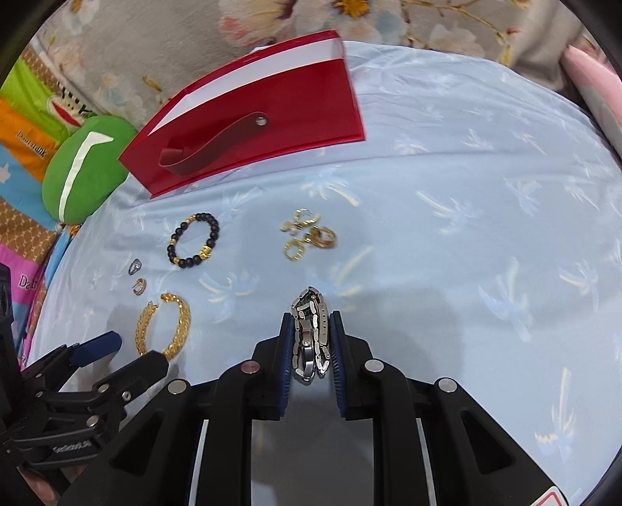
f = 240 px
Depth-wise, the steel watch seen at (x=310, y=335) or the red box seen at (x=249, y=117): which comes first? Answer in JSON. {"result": "steel watch"}
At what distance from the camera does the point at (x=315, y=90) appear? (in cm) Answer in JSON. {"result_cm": 18.1}
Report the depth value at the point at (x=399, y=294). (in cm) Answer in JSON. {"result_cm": 12.8}
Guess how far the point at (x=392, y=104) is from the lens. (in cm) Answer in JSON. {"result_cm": 26.4}
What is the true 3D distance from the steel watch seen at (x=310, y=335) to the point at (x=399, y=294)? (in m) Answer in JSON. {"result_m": 0.054}
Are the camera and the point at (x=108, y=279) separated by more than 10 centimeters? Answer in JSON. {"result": true}
